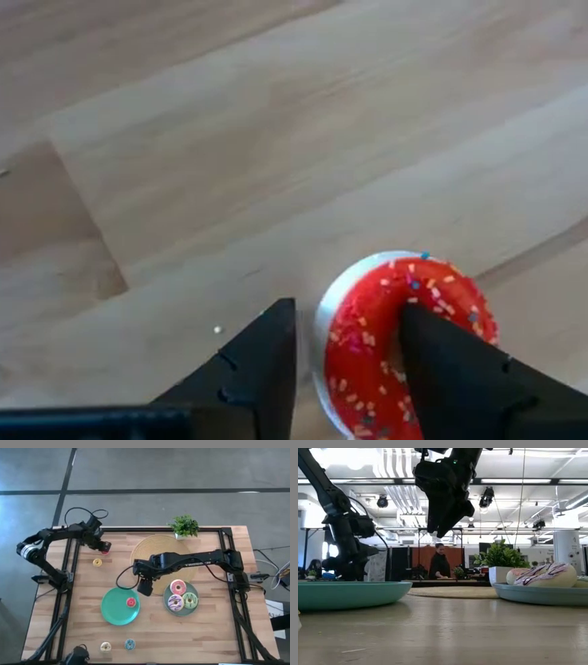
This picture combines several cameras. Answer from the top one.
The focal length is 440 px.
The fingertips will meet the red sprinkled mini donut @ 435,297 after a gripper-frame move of 0.6 inches right, 0.5 inches up and 0.6 inches back.
